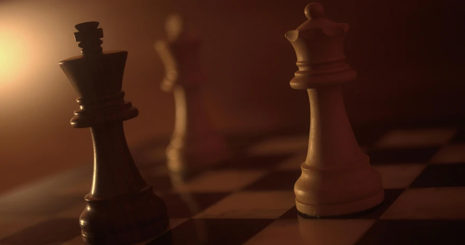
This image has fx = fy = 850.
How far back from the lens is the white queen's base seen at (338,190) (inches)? 12.8 inches
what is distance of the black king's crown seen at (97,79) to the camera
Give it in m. 0.334 metres
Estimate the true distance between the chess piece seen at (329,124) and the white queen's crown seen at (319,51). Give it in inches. 1.2 inches
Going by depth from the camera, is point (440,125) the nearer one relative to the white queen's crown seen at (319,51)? Nope
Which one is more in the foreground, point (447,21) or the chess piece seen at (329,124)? The chess piece seen at (329,124)
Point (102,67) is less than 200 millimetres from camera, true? Nope
